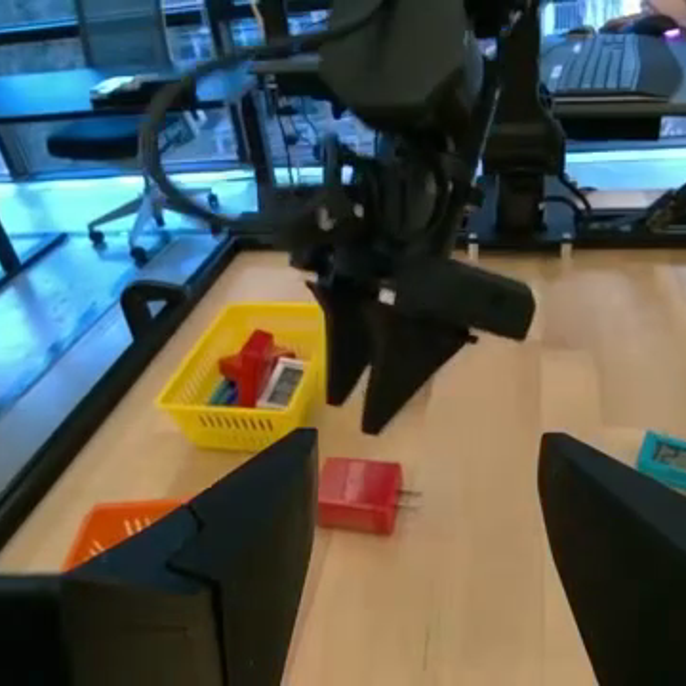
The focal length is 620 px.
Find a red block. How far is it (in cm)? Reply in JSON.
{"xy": [363, 498], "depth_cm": 41.6}
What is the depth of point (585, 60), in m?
1.11
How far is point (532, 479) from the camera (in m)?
0.45
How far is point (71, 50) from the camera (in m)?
3.54
